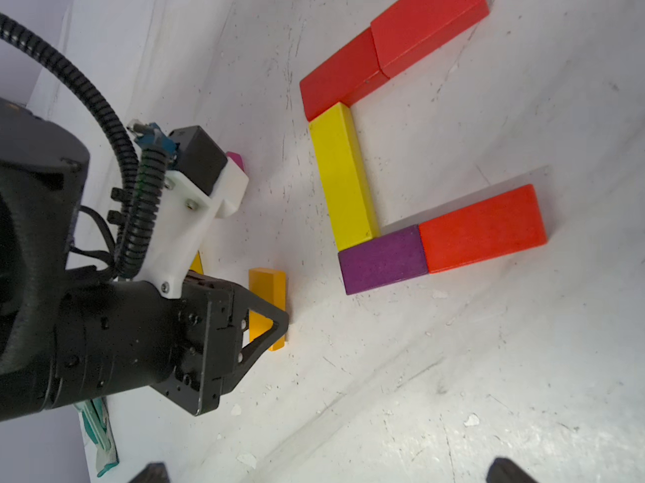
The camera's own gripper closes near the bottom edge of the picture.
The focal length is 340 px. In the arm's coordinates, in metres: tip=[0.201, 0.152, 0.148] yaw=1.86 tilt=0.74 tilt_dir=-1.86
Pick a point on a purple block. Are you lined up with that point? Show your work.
Purple block: pixel (384, 261)
Where the gripper would land if lowered vertically: (466, 362)
Gap right in the image ≈ -0.049 m
Gap up in the image ≈ 0.057 m
Image right, in the arm's axes = (cos(yaw), sin(yaw)) = (cos(1.86), sin(1.86)) = (-0.285, 0.958)
Image up, in the arm's axes = (-sin(yaw), cos(yaw)) = (-0.958, -0.285)
Move = gap right × image right + gap up × image up = -0.049 × (-0.285, 0.958) + 0.057 × (-0.958, -0.285) = (-0.041, -0.063) m
New position = tip + move = (0.201, 0.152) + (-0.041, -0.063) = (0.160, 0.089) m
Length of the move = √((-0.041)² + (-0.063)²) = 0.075 m
Lined up (within 0.02 m)? 0.075 ≥ 0.02, so no
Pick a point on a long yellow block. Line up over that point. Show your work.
Long yellow block: pixel (342, 178)
Where the gripper would land if lowered vertically: (466, 362)
Gap right in the image ≈ -0.081 m
Gap up in the image ≈ 0.110 m
Image right, in the arm's axes = (cos(yaw), sin(yaw)) = (cos(1.86), sin(1.86)) = (-0.285, 0.958)
Image up, in the arm's axes = (-sin(yaw), cos(yaw)) = (-0.958, -0.285)
Move = gap right × image right + gap up × image up = -0.081 × (-0.285, 0.958) + 0.110 × (-0.958, -0.285) = (-0.082, -0.109) m
New position = tip + move = (0.201, 0.152) + (-0.082, -0.109) = (0.119, 0.043) m
Length of the move = √((-0.082)² + (-0.109)²) = 0.136 m
Lined up before moving (within 0.02 m)? 0.136 ≥ 0.02, so no
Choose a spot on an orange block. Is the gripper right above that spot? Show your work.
Orange block: pixel (267, 286)
Where the gripper would land if lowered vertically: (466, 362)
Gap right in the image ≈ -0.155 m
Gap up in the image ≈ 0.037 m
Image right, in the arm's axes = (cos(yaw), sin(yaw)) = (cos(1.86), sin(1.86)) = (-0.285, 0.958)
Image up, in the arm's axes = (-sin(yaw), cos(yaw)) = (-0.958, -0.285)
Move = gap right × image right + gap up × image up = -0.155 × (-0.285, 0.958) + 0.037 × (-0.958, -0.285) = (0.009, -0.159) m
New position = tip + move = (0.201, 0.152) + (0.009, -0.159) = (0.210, -0.007) m
Length of the move = √(0.009² + (-0.159)²) = 0.159 m
Lined up (within 0.02 m)? 0.159 ≥ 0.02, so no
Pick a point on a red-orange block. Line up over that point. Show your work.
Red-orange block: pixel (482, 228)
Where the gripper would land if lowered vertically: (466, 362)
Gap right in the image ≈ 0.009 m
Gap up in the image ≈ 0.075 m
Image right, in the arm's axes = (cos(yaw), sin(yaw)) = (cos(1.86), sin(1.86)) = (-0.285, 0.958)
Image up, in the arm's axes = (-sin(yaw), cos(yaw)) = (-0.958, -0.285)
Move = gap right × image right + gap up × image up = 0.009 × (-0.285, 0.958) + 0.075 × (-0.958, -0.285) = (-0.074, -0.013) m
New position = tip + move = (0.201, 0.152) + (-0.074, -0.013) = (0.127, 0.139) m
Length of the move = √((-0.074)² + (-0.013)²) = 0.075 m
Lined up before moving (within 0.02 m)? 0.075 ≥ 0.02, so no
